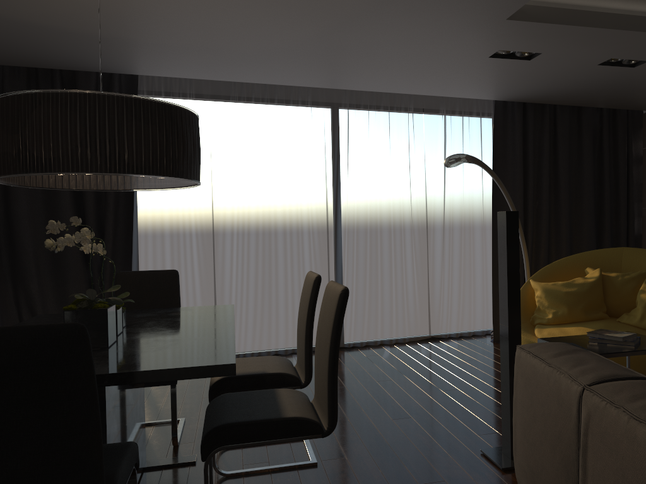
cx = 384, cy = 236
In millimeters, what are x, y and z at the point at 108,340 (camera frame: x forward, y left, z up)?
(2098, 1041, -394)

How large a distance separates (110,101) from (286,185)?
131 inches

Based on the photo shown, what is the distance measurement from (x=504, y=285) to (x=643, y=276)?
2080 mm

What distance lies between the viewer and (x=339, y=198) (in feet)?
18.4

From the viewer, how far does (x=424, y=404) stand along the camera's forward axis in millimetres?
3773

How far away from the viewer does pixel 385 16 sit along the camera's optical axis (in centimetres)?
340

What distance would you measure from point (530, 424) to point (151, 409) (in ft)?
8.91

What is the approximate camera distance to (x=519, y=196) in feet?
19.3

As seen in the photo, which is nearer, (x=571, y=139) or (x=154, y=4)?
(x=154, y=4)

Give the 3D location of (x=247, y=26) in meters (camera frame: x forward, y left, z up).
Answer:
(3.53, 0.87, 1.33)

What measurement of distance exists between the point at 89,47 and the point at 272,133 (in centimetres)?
184

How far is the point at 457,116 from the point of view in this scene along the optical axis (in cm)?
606

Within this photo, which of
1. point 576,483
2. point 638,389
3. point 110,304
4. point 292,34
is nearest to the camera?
point 638,389

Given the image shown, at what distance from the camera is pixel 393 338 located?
228 inches

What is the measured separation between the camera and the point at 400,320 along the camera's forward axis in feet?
19.1

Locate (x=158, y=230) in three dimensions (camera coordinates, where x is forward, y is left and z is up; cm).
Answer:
(498, 202, 5)

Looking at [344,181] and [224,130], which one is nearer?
[224,130]

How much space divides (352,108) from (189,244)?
2.09 metres

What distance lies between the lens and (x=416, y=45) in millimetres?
3938

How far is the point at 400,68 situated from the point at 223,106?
5.87ft

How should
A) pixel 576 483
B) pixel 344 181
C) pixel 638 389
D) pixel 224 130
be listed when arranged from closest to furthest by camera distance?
1. pixel 638 389
2. pixel 576 483
3. pixel 224 130
4. pixel 344 181

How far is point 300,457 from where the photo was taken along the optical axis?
292 cm

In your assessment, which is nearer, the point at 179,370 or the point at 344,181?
the point at 179,370
